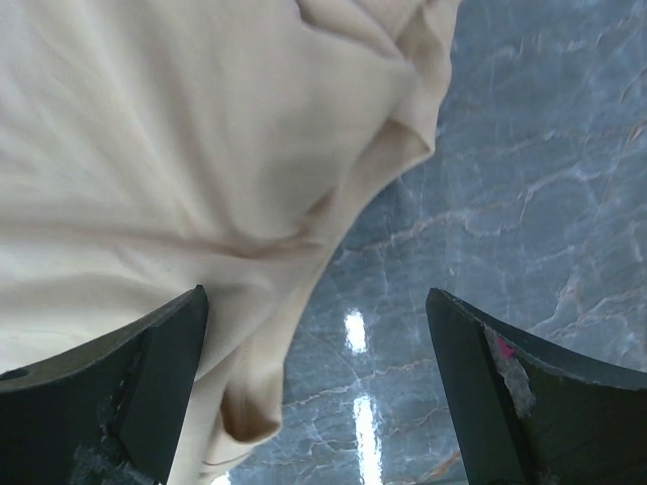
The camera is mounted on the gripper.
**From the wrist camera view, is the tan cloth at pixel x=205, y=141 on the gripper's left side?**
yes

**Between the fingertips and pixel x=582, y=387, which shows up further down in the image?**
Pixel x=582, y=387.

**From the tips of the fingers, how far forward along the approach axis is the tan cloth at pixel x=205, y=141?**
Roughly 48 mm.

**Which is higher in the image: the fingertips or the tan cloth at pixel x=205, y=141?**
The tan cloth at pixel x=205, y=141.

